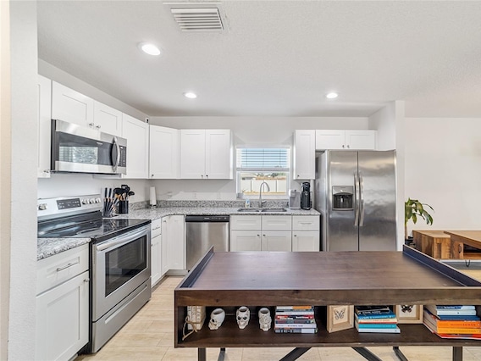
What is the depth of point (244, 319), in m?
1.256
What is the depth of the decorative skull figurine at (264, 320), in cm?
124.7
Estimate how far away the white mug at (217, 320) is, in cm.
124.5
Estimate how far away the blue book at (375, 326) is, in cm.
123.8
